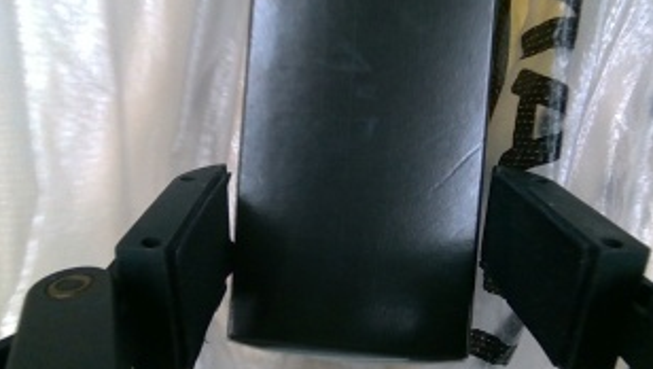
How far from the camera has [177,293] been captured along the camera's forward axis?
0.075 meters

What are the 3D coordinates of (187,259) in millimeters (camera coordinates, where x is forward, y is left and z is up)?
(78, 24, -13)

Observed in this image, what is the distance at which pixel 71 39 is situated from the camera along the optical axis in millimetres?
149

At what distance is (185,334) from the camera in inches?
3.08

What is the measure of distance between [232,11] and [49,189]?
0.083m

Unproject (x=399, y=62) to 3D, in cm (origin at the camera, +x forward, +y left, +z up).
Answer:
(9.5, -1.5, 2.5)

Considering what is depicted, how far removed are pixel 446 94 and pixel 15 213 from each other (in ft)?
0.468

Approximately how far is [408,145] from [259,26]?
40 millimetres

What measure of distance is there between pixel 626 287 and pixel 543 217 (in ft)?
0.057

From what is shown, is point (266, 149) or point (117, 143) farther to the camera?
point (117, 143)

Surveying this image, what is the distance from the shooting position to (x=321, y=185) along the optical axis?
9.5cm

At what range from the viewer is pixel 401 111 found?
0.095m

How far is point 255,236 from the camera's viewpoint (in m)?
0.096

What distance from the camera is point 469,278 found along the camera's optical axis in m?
0.092

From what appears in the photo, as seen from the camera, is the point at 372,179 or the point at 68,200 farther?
the point at 68,200

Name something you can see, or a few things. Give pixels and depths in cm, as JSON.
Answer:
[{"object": "black box", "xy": [359, 147], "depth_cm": 9.5}]

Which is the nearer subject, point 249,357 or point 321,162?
point 321,162

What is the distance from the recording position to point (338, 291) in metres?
0.093
